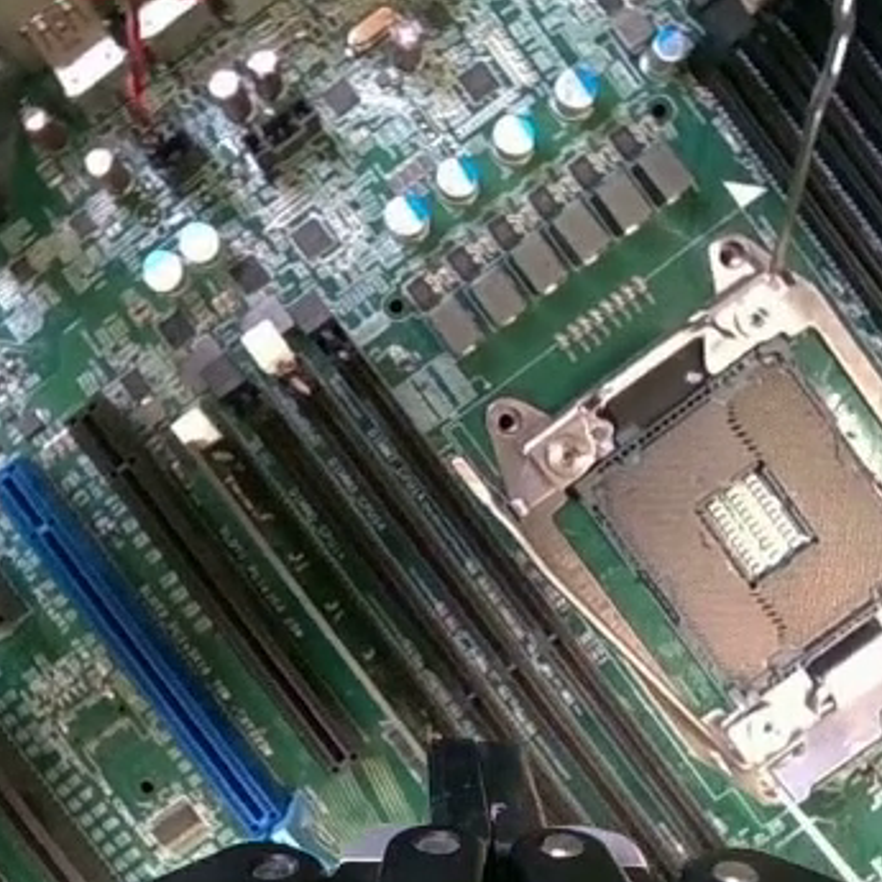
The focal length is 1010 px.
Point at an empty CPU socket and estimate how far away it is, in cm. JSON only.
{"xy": [773, 515], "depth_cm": 20.7}
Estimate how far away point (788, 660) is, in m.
0.21
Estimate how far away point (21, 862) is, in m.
0.21
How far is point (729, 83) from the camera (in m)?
0.20
